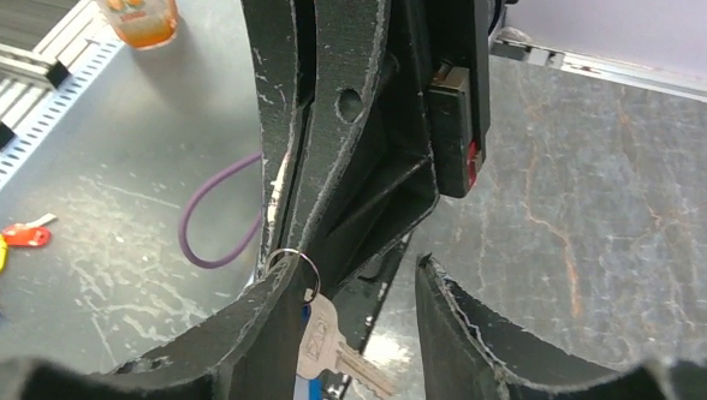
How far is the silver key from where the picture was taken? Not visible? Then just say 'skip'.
Close to 17.1 cm.

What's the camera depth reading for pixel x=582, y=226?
It's roughly 50.2 cm from the lens.

